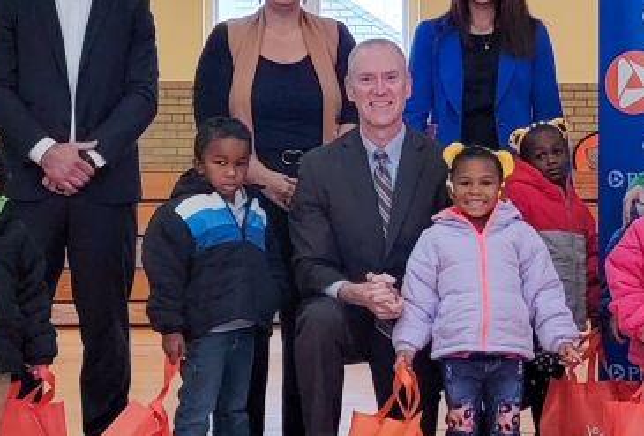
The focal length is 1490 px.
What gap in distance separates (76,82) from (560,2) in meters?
7.35

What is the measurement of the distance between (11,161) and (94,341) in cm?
57

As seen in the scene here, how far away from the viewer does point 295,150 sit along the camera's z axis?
175 inches

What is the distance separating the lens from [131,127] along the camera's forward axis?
4310mm

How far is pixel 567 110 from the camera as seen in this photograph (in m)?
11.3

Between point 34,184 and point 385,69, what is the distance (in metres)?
1.06

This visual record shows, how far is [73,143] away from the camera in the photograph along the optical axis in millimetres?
4237

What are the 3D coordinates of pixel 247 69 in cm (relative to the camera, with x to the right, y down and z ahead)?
(-22, -44, 445)

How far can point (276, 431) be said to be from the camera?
5.80 metres

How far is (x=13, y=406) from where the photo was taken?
3.83 metres

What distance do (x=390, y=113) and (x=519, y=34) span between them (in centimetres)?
57

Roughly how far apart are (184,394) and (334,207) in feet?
2.19

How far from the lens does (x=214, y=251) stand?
13.4ft

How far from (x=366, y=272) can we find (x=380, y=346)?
8.2 inches

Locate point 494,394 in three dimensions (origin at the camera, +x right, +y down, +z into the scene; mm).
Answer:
(450, 460, 3913)

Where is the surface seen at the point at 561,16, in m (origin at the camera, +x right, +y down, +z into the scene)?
(1.78, -1.49, 11.17)

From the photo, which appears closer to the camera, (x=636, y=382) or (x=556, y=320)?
(x=556, y=320)

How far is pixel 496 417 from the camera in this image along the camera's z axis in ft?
12.8

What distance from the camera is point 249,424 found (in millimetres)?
4470
